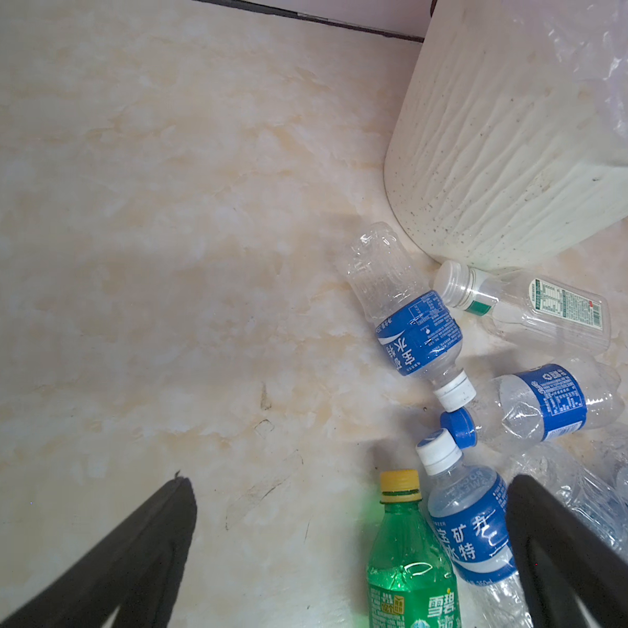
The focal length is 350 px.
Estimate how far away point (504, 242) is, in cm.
31.2
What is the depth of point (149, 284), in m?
0.302
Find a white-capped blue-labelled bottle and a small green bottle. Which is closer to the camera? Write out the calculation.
White-capped blue-labelled bottle: at (420, 338), depth: about 28.1 cm
Small green bottle: at (410, 570), depth: about 23.1 cm
Compare the depths: 23.1 < 28.1
Closer: small green bottle
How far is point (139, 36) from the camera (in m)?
0.390
